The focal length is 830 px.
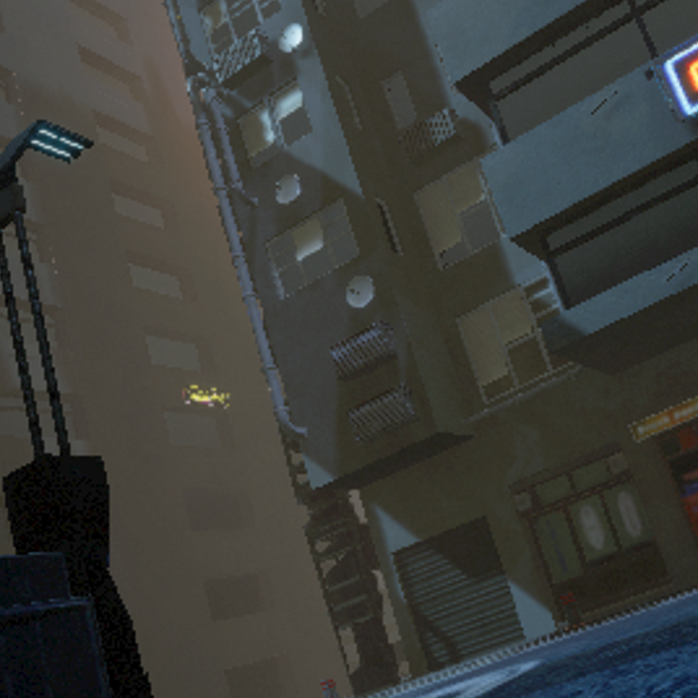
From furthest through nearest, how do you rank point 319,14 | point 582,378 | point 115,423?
1. point 115,423
2. point 319,14
3. point 582,378

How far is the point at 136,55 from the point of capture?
38463 millimetres

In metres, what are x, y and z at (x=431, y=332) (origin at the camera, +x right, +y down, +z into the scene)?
(1.76, -0.30, 16.71)

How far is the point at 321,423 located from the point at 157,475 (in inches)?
526

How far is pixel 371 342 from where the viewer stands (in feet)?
52.1

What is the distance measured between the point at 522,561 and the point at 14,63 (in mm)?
26043

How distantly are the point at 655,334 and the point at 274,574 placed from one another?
20.8 metres

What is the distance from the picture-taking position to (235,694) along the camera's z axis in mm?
27716

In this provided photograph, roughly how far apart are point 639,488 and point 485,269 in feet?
17.8

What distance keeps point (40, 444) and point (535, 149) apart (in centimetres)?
847

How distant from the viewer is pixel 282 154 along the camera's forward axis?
18.3 meters

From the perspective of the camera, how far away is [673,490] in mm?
13875

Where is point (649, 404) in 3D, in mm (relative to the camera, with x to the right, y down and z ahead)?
(5487, 1028, 14309)

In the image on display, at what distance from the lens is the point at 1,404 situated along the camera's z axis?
86.1 ft

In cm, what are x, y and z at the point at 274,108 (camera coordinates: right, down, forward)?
(-133, -503, 1876)

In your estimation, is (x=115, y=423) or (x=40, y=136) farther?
(x=115, y=423)

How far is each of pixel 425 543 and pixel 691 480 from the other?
5.58 metres

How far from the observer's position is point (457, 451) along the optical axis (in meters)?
16.5

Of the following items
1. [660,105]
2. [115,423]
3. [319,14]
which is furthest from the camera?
[115,423]

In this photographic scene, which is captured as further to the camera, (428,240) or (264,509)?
(264,509)

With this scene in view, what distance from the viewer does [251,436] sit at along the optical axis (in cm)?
3305

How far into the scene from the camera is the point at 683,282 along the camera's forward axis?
11.4m
